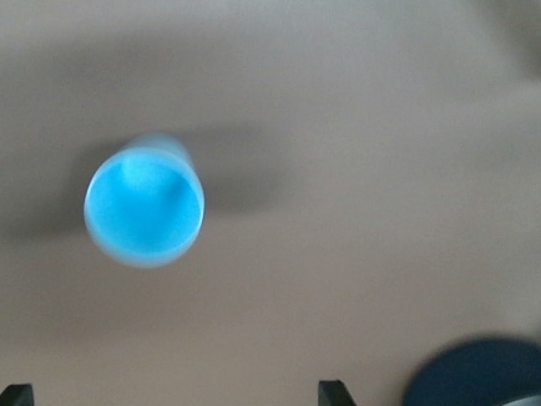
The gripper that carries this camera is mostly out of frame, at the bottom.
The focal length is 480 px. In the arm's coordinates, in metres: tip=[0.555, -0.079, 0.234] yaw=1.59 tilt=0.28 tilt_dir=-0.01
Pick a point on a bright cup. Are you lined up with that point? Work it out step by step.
Bright cup: pixel (145, 198)
Where the gripper would land: (194, 188)
Error right in the picture: about -0.039 m
Error up in the picture: about -0.019 m
Picture right, in the arm's axes = (cos(yaw), sin(yaw)) = (cos(1.59), sin(1.59)) = (-0.019, 1.000)
Picture up, in the arm's axes = (-sin(yaw), cos(yaw)) = (-1.000, -0.019)
Move = error right * picture right + error up * picture up = -0.039 * (-0.019, 1.000) + (-0.019) * (-1.000, -0.019) = (0.020, -0.039) m
New position = tip + move = (0.555, -0.079) + (0.020, -0.039) = (0.575, -0.118) m
Length of the move = sqrt(0.020^2 + (-0.039)^2) = 0.044 m
Lined up (within 0.02 m)? 0.044 >= 0.02, so no
